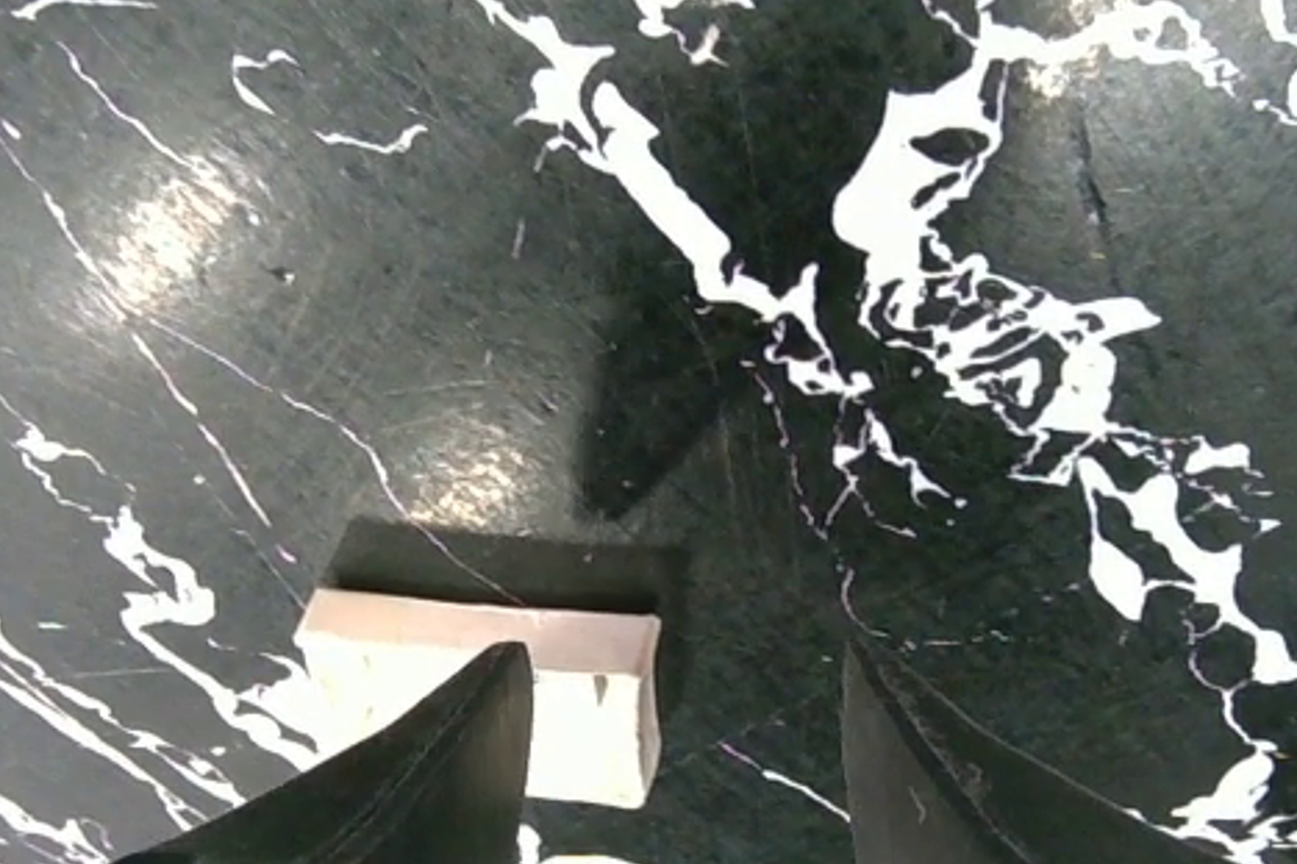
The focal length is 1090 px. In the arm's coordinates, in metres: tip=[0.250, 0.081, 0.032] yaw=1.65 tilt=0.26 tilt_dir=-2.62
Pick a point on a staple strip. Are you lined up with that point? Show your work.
Staple strip: pixel (587, 720)
Where the gripper would land: (701, 579)
Error right in the picture ≈ -0.016 m
Error up in the picture ≈ -0.016 m
Picture right, in the arm's axes = (cos(yaw), sin(yaw)) = (cos(1.65), sin(1.65)) = (-0.079, 0.997)
Picture up, in the arm's axes = (-sin(yaw), cos(yaw)) = (-0.997, -0.079)
Move = error right · picture right + error up · picture up = -0.016 · (-0.079, 0.997) + (-0.016) · (-0.997, -0.079) = (0.017, -0.015) m
New position = tip + move = (0.250, 0.081) + (0.017, -0.015) = (0.267, 0.066) m
Distance to move = √(0.017² + (-0.015)²) = 0.023 m
Lined up (within 0.02 m)? 0.023 ≥ 0.02, so no
